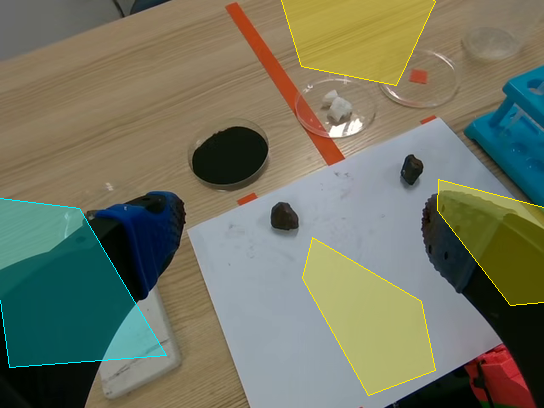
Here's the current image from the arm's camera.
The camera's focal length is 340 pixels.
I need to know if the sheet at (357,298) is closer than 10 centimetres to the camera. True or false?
False.
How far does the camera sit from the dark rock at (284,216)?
About 31.3 centimetres.
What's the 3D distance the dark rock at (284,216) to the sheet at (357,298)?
About 9.8 centimetres.
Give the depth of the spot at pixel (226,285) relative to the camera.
About 30.6 centimetres.
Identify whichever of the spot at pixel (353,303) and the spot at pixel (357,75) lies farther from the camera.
The spot at pixel (357,75).
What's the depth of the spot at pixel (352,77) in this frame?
About 41.1 centimetres.
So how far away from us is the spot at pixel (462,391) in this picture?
About 25.3 centimetres.
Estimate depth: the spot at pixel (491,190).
About 32.4 centimetres.
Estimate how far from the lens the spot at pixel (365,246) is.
About 31.1 centimetres.
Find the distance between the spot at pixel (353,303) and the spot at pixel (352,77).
About 27.4 centimetres.
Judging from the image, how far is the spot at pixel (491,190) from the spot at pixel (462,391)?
About 18.6 centimetres.
